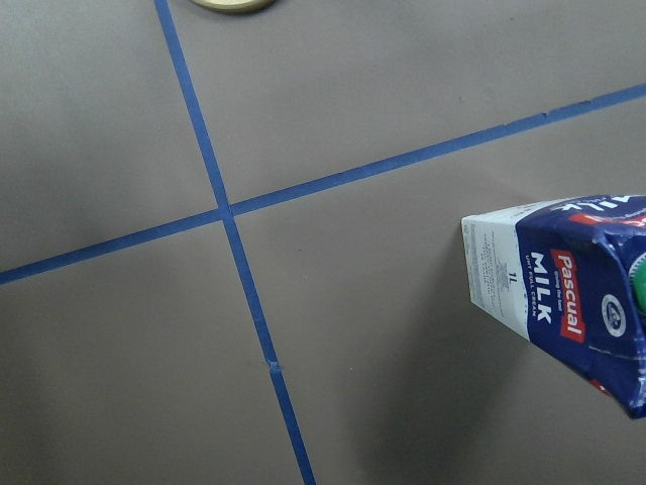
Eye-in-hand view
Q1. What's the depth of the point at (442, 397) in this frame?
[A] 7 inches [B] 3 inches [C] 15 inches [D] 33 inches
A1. C

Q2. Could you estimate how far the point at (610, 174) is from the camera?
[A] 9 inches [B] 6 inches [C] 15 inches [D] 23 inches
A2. C

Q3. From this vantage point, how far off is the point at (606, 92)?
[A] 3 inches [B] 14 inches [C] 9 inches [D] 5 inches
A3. B

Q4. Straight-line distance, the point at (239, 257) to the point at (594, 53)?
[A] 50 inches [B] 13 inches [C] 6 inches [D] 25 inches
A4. B

